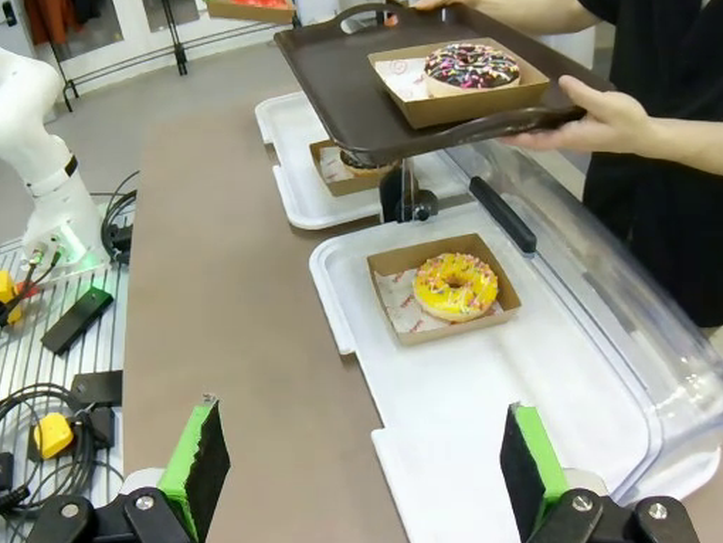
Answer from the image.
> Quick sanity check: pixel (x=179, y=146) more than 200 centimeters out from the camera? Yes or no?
No
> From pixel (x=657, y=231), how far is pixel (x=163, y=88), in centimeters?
Roughly 359.0 centimeters
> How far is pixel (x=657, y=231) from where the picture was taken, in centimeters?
Roughly 62.2 centimeters
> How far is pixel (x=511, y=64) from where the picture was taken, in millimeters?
Roughly 486 millimeters
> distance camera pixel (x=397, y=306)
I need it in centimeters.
Roughly 58.0 centimeters
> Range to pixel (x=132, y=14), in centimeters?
Roughly 341.2 centimeters
